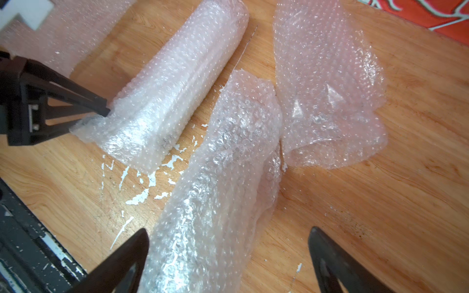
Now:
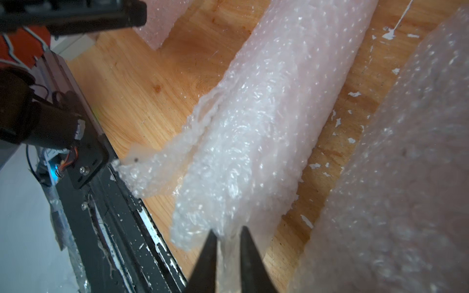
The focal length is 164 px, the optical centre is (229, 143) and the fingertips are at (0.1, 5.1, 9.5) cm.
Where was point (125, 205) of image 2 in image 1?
[25, 236]
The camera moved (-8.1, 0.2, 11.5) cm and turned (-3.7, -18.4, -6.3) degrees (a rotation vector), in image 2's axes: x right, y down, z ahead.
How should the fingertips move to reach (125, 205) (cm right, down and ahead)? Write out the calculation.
Match in image 1: (25, 236)
Lens distortion: small, but non-square pixels can throw off triangulation
Estimated depth ~ 23.3 cm
Right of the camera ~ -14.9 cm
Down from the camera ~ 8.3 cm
Offset = (right, down, depth) - fingertips = (-14.9, 8.3, 23.3) - (0.1, 5.1, 9.5) = (-15.0, 3.2, 13.8) cm
Is that point where the fingertips would close? no
